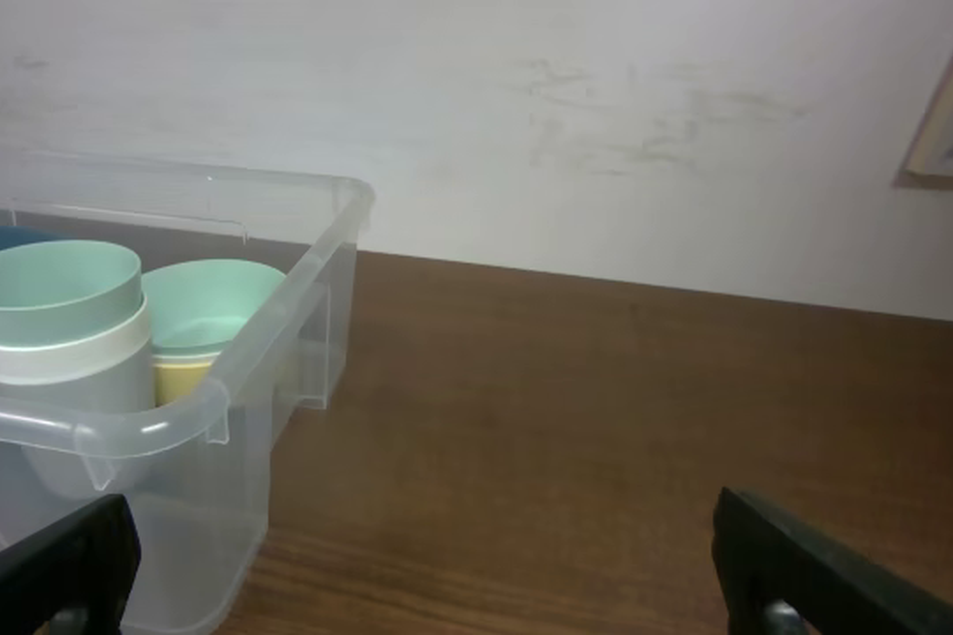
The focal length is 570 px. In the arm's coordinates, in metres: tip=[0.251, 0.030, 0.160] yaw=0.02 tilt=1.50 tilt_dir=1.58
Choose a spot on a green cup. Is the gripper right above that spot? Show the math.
Green cup: at (11, 284)
Where the gripper would land: below the picture
Error right in the picture ≈ -0.193 m
Error up in the picture ≈ 0.184 m
Picture right, in the arm's axes = (cos(yaw), sin(yaw)) = (cos(0.02), sin(0.02)) = (1.000, 0.020)
Picture up, in the arm's axes = (-sin(yaw), cos(yaw)) = (-0.020, 1.000)
Move = error right * picture right + error up * picture up = -0.193 * (1.000, 0.020) + 0.184 * (-0.020, 1.000) = (-0.197, 0.180) m
Goal = tip + move = (0.251, 0.030) + (-0.197, 0.180) = (0.054, 0.210) m
Distance to move = sqrt((-0.197)^2 + 0.180^2) = 0.267 m
Lined up (within 0.02 m)? 0.267 >= 0.02, so no
